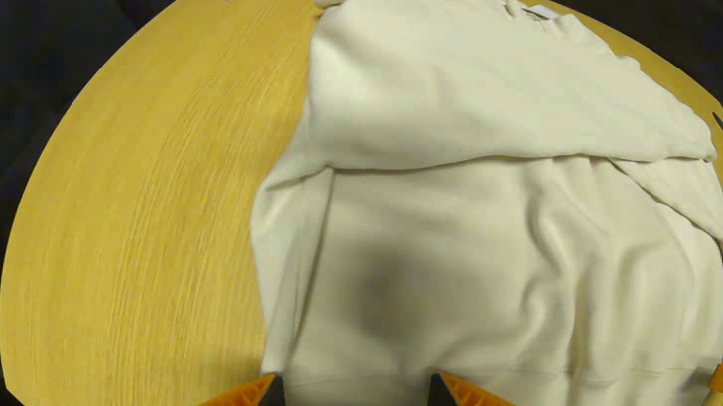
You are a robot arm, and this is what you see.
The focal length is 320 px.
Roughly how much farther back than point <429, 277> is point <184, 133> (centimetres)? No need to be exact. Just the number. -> 5
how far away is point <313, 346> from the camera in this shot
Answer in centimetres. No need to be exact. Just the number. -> 14
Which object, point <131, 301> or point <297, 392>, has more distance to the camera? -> point <131, 301>
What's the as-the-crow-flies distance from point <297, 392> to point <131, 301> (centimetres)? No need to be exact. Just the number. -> 12
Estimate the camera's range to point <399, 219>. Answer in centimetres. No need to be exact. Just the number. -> 16
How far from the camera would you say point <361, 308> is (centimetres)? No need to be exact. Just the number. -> 15
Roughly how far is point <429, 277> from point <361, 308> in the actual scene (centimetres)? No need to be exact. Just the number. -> 4
